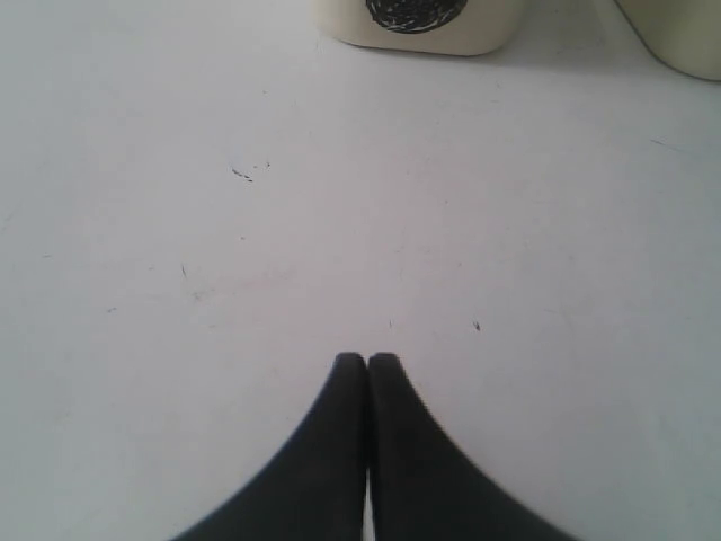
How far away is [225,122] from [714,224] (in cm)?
29.0

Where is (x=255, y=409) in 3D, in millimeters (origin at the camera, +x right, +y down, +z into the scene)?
(-40, 64, 216)

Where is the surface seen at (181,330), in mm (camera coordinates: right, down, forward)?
(-75, 36, 236)

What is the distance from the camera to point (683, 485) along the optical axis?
0.214 m

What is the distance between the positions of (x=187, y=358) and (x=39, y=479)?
63 millimetres

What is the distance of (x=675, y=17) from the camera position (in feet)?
1.351

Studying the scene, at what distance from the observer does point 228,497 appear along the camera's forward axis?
19.4cm

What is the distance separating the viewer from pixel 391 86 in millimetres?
380

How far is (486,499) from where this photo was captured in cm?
6.7

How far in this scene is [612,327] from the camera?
0.261 meters

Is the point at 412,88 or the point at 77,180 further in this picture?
the point at 412,88

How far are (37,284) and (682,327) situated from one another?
295 millimetres

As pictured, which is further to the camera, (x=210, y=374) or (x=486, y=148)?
(x=486, y=148)

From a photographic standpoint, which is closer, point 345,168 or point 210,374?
point 210,374

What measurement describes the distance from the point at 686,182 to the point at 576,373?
17.5 centimetres

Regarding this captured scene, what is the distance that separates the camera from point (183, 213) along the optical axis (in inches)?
11.08

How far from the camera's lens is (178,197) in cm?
28.9
